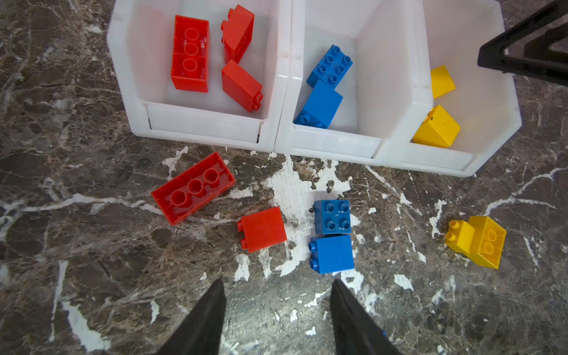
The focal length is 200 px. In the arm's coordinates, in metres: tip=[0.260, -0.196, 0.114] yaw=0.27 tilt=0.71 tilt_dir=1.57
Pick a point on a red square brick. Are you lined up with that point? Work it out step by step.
Red square brick: pixel (262, 228)
Going straight down, the gripper lands at: (250, 256)
Offset right in the image ≈ 0.010 m
Offset up in the image ≈ 0.025 m
Image right, in the arm's axes = (cos(yaw), sin(yaw)) = (cos(0.27), sin(0.27)) = (0.964, 0.267)
Image up, in the arm's axes = (-sin(yaw), cos(yaw)) = (-0.267, 0.964)
Move = offset right × image right + offset up × image up = 0.010 × (0.964, 0.267) + 0.025 × (-0.267, 0.964) = (0.003, 0.027) m
Goal = tip + move = (0.260, -0.196) + (0.003, 0.027) = (0.263, -0.169) m
Length of the move = √(0.003² + 0.027²) = 0.027 m
Lined up (within 0.02 m)? 0.027 ≥ 0.02, so no
